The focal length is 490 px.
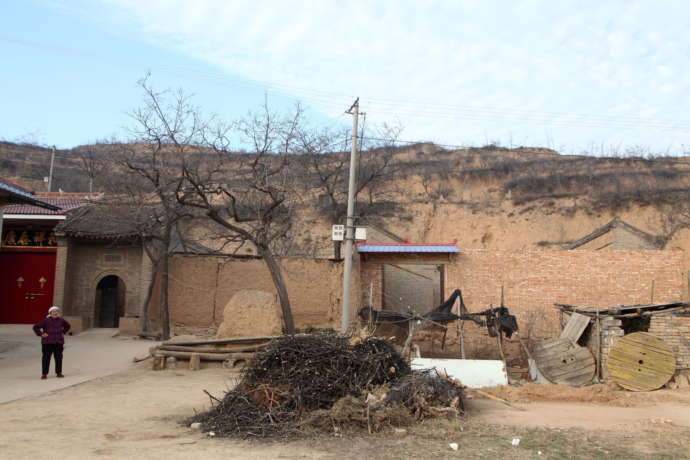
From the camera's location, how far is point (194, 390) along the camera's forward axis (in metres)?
9.72

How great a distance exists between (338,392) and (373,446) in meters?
1.33

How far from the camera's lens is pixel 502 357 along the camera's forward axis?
11.7m

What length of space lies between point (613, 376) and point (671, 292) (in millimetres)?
7436

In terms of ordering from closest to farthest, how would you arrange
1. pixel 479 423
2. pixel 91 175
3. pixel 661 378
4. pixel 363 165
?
pixel 479 423
pixel 661 378
pixel 363 165
pixel 91 175

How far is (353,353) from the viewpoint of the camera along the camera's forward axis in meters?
8.02

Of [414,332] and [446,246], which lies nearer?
[414,332]

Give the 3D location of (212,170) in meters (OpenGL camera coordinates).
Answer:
(-3.71, 1.65, -13.56)

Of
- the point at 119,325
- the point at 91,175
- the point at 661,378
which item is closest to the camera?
the point at 661,378

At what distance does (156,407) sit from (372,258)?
10715 millimetres

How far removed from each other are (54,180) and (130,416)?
39848mm

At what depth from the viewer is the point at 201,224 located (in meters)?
17.1

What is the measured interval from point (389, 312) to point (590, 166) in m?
31.9

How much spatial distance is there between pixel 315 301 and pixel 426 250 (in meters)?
4.29

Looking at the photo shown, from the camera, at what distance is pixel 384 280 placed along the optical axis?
20.0 metres

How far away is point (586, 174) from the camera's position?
123ft

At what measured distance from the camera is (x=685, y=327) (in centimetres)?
1164

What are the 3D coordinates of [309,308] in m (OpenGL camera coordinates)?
(-1.24, -2.73, -16.94)

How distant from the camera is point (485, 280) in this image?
56.6ft

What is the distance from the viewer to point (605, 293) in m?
16.8

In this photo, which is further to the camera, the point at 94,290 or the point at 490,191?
the point at 490,191

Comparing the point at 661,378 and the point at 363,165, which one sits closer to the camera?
the point at 661,378

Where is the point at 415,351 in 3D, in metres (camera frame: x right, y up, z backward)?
(1.79, -3.08, -12.32)
